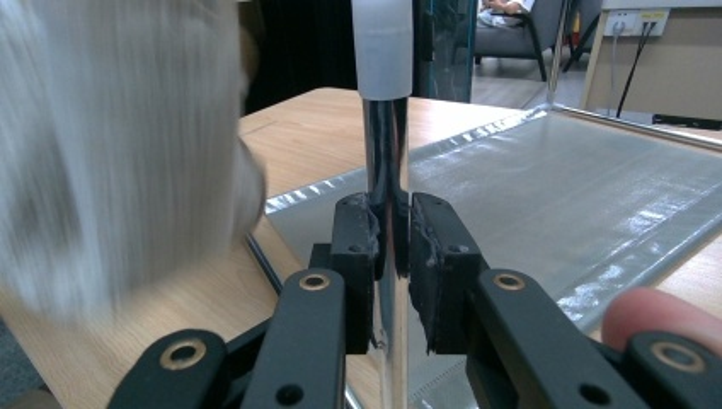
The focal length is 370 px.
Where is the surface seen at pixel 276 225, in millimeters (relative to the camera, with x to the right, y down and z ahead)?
(-78, 20, 346)

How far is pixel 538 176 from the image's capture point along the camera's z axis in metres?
0.38

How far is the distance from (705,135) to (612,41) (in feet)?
3.79

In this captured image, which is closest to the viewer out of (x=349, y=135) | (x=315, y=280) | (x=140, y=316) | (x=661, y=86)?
(x=315, y=280)

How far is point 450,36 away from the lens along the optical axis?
1.71 m

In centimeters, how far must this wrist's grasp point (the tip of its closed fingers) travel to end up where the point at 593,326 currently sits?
18.4

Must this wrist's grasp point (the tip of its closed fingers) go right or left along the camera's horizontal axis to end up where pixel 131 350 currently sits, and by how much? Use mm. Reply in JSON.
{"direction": "left", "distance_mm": 156}

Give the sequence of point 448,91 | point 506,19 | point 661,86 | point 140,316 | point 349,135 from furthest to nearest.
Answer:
point 506,19, point 448,91, point 661,86, point 349,135, point 140,316

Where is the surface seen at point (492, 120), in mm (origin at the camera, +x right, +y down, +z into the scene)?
(190, -120, 530)

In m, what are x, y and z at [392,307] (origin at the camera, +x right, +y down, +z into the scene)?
(0.008, 0.026, 0.091)

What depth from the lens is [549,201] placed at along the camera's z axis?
341 mm

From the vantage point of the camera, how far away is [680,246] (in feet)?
0.91

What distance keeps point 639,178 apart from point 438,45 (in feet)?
4.76

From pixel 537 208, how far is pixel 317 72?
4.760 ft

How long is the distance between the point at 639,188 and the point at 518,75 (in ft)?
10.89

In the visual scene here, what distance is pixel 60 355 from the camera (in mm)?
238

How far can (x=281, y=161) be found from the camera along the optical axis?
1.548 feet

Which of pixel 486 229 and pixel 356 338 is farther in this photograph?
pixel 486 229

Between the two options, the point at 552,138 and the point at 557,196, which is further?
the point at 552,138

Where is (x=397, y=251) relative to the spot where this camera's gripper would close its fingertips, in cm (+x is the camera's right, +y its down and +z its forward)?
(0.0, 0.5, -2.1)

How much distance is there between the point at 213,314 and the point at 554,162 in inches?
14.52

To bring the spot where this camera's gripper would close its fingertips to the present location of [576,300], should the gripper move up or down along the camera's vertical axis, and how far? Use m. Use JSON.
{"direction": "down", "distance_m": 0.056}

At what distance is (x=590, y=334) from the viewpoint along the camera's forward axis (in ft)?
0.71

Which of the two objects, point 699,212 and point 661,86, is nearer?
point 699,212

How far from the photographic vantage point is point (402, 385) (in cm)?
10.0

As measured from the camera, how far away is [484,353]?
0.224 feet

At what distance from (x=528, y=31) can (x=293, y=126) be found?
312.9cm
